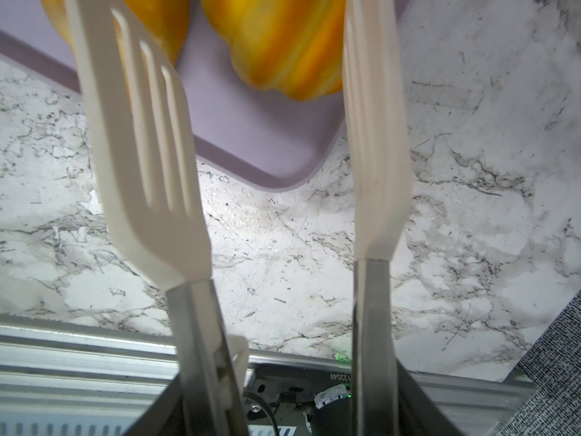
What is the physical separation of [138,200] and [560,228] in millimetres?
348

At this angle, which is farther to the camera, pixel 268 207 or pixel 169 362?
pixel 169 362

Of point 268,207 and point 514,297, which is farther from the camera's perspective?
point 514,297

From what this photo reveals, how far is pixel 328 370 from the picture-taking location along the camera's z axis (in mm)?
256

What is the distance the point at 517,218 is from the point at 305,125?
216mm

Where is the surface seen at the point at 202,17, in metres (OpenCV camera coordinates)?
(-0.046, -0.100, 0.127)

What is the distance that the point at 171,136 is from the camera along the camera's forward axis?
0.261ft

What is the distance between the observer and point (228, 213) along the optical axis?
0.175m

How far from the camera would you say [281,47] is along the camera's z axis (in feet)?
0.332

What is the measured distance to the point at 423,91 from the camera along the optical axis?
162mm

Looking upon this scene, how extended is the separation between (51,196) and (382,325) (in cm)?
19.8

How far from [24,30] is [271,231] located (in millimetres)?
165

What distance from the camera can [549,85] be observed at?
6.85 inches

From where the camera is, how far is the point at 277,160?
162mm

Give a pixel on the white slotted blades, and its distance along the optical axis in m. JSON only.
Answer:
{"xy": [146, 151], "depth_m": 0.069}

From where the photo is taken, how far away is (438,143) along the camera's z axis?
179 mm

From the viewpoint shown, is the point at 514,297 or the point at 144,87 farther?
the point at 514,297

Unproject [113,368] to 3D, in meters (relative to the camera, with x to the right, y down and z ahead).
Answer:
(-0.150, 0.119, 0.214)

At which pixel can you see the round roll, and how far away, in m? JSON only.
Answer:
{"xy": [289, 49], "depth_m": 0.102}
